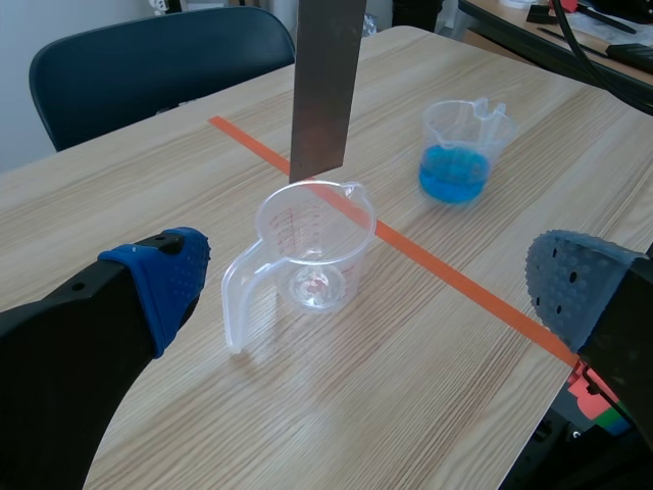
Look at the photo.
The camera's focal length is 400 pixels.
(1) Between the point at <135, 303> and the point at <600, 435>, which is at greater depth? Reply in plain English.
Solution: The farther one is the point at <600, 435>.
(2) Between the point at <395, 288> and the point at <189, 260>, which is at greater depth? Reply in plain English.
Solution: The farther one is the point at <395, 288>.
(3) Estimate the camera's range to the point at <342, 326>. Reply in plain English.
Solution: Roughly 34.8 cm.
